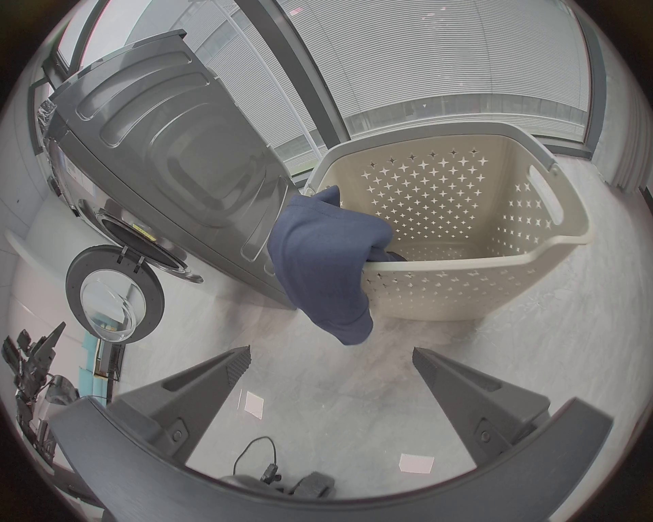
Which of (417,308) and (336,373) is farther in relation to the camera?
(336,373)

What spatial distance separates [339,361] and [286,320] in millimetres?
236

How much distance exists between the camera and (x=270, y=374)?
504 mm

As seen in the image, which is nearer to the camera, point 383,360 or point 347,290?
point 347,290

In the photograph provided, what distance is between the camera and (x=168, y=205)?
9.21 inches

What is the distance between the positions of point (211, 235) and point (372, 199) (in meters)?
0.365

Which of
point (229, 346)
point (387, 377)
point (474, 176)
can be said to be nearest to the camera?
point (474, 176)

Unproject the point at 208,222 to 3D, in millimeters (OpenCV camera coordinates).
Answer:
(-237, -76, 308)

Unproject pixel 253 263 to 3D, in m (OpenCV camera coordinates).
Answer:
(-0.180, 0.007, 0.413)

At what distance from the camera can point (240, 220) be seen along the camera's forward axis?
0.380 metres

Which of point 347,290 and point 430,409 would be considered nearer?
point 347,290

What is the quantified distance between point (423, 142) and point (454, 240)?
1.020 feet

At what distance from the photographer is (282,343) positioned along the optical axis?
1.789 ft

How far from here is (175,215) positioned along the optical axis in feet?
0.809

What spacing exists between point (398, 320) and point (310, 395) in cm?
32.2

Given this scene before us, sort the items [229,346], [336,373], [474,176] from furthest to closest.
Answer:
[229,346]
[336,373]
[474,176]

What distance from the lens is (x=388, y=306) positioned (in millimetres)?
352

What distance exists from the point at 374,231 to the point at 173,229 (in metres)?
0.326

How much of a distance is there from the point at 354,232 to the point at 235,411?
29.36 inches

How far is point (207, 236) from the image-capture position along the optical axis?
30.7 cm

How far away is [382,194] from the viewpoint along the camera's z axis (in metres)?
0.385

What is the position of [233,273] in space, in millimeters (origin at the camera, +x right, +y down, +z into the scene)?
(-206, 29, 361)

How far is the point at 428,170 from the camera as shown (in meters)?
0.299
